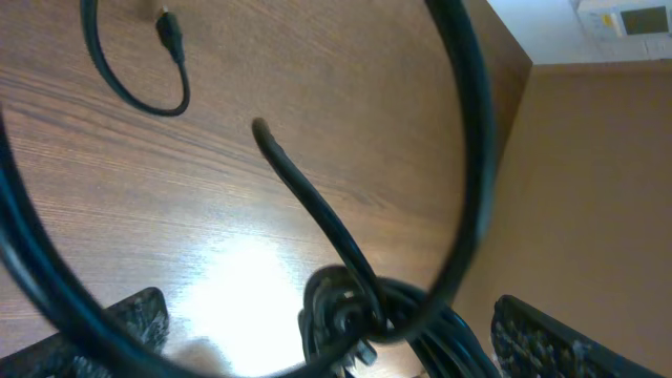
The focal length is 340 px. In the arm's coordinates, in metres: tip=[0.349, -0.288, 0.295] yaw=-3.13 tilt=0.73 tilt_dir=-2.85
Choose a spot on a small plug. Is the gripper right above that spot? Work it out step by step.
Small plug: pixel (169, 30)
Going straight down, the gripper lands at: (123, 157)
Gap right in the picture ≈ 0.052 m
Gap up in the picture ≈ 0.115 m
Picture right, in the arm's axes = (cos(yaw), sin(yaw)) = (cos(-3.13), sin(-3.13)) = (-1.000, -0.012)
Picture up, in the arm's axes = (-sin(yaw), cos(yaw)) = (0.012, -1.000)
Move = gap right · picture right + gap up · picture up = 0.052 · (-1.000, -0.012) + 0.115 · (0.012, -1.000) = (-0.051, -0.116) m
Target = tip + move = (0.349, -0.288) + (-0.051, -0.116) = (0.298, -0.404) m
Distance to move = √((-0.051)² + (-0.116)²) = 0.127 m
Lined up (within 0.02 m)? 0.127 ≥ 0.02, so no
